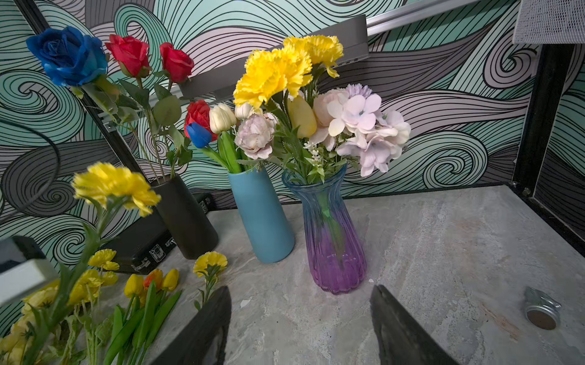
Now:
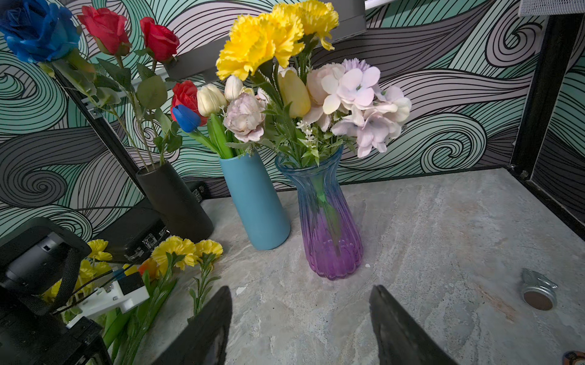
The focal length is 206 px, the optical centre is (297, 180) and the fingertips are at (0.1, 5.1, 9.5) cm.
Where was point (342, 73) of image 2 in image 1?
[346, 98]
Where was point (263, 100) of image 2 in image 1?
[272, 120]
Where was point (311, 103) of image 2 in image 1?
[317, 125]
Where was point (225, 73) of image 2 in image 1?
[241, 102]
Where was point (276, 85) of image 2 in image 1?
[286, 110]
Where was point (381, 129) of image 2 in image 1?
[382, 151]
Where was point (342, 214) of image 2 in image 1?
[346, 229]
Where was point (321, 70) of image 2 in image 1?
[326, 95]
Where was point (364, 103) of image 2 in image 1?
[367, 127]
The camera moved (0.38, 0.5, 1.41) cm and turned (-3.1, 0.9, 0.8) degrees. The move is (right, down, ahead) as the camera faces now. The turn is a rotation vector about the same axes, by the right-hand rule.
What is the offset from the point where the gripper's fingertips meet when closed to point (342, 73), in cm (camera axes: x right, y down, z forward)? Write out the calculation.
Match in image 1: (346, 98)
Lens distortion: small
With the camera's turn undone = (346, 98) rotated by (3.1, -0.9, -0.8) degrees = (342, 84)
Shift in y = 84 - 73 = 11 px
Pixels from centre = 84 - 180 = -96 px
Depth = (focal length * move down - pixels from centre * move ahead) / shift = (206 * 0.5 - (-96) * 1.41) / 11 = (103 - (-135.36)) / 11 = 238.36 / 11 = 21.7 cm
Right of the camera ≈ 4.7 cm
Down from the camera ≈ -10.6 cm
From the fingertips = (right, down, depth) - fingertips = (4.7, -10.6, 21.7) - (0.1, 5.1, 9.5) = (4.6, -15.7, 12.2) cm
If I closed now, would that point be between the fingertips? no
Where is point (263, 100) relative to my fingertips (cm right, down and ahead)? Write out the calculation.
Match in image 1: (272, 120)
Lens distortion: small
With the camera's turn undone = (272, 120) rotated by (3.1, -0.9, -0.8) degrees = (267, 108)
Shift in y = 108 - 100 = 8 px, too small to triangulate
Estimated depth ≈ 28.0 cm
Right of the camera ≈ -4.6 cm
Down from the camera ≈ -10.2 cm
From the fingertips = (right, down, depth) - fingertips = (-4.6, -10.2, 28.0) - (0.1, 5.1, 9.5) = (-4.7, -15.3, 18.5) cm
If I closed now, would that point be between the fingertips? no
